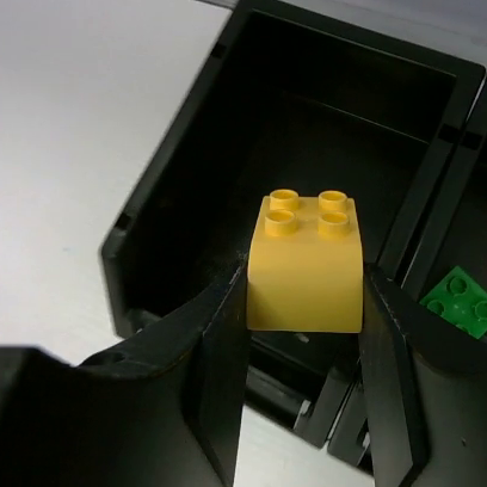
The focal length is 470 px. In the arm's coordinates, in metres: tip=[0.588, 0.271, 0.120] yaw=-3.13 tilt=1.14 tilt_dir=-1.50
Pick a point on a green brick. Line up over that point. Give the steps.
Green brick: pixel (457, 297)
Going straight down, the gripper lands at: (304, 271)
Gap right in the image ≈ 0.062 m
Gap up in the image ≈ -0.001 m
Image right, in the arm's axes = (cos(yaw), sin(yaw)) = (cos(-3.13), sin(-3.13)) = (-1.000, -0.012)
Image up, in the arm's axes = (-sin(yaw), cos(yaw)) = (0.012, -1.000)
Move = gap right × image right + gap up × image up = 0.062 × (-1.000, -0.012) + (-0.001) × (0.012, -1.000) = (-0.062, 0.000) m
Goal = tip + move = (0.588, 0.271) + (-0.062, 0.000) = (0.526, 0.271) m
Distance to move = √((-0.062)² + 0.000²) = 0.062 m
Lined up already (within 0.02 m)? 0.062 ≥ 0.02, so no
